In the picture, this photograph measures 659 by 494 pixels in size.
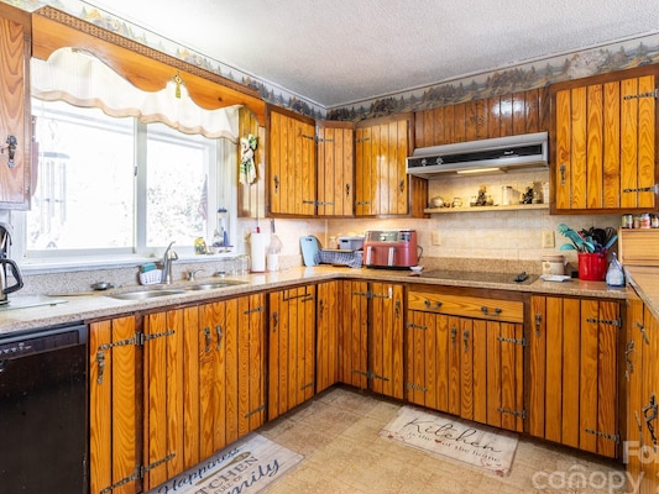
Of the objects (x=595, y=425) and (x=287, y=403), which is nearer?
(x=595, y=425)

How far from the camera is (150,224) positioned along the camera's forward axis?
252 cm

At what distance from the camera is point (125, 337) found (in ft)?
5.50

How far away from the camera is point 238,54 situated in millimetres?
2724

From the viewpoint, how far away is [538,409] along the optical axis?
2.08 meters

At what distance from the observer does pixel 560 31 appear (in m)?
2.30

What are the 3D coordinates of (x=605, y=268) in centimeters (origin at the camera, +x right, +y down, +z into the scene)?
(173, 14, 221)

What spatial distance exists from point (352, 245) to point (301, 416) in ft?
4.82

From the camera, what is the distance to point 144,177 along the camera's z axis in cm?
248

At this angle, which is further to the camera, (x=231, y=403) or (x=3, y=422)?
(x=231, y=403)

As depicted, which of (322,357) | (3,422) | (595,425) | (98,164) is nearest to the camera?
(3,422)

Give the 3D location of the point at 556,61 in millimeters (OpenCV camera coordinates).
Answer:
(1645, -1342, 2588)

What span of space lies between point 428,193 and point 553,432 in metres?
1.89

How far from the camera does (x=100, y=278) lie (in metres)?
2.18

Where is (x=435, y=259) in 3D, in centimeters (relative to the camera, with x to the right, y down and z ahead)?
(90, 11, 307)

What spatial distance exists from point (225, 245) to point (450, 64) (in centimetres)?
219

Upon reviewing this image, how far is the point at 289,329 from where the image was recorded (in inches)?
98.4

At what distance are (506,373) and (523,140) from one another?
1.47 m

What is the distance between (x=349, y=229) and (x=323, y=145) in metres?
0.86

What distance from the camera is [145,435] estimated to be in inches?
68.7

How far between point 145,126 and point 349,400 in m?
2.36

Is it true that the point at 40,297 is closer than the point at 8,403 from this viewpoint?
No

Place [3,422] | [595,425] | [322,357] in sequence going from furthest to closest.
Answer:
[322,357] → [595,425] → [3,422]
